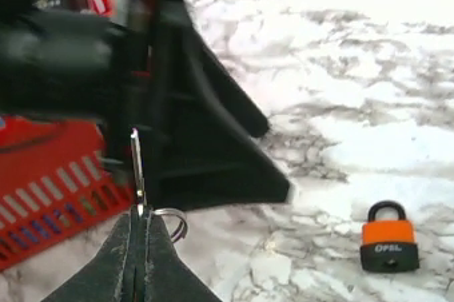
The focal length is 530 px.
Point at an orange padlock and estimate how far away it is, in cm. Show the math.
Pixel: (390, 250)
Edge pixels: (362, 237), (414, 237)
Span in pixels = 414 − 362 = 52 px
Physical span ≈ 4.1 cm
Distance = focal length × physical span / span in pixels = 530 × 4.1 / 52 = 41.8 cm
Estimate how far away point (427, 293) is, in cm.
42.2
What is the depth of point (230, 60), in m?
0.747
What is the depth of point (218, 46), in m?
0.782
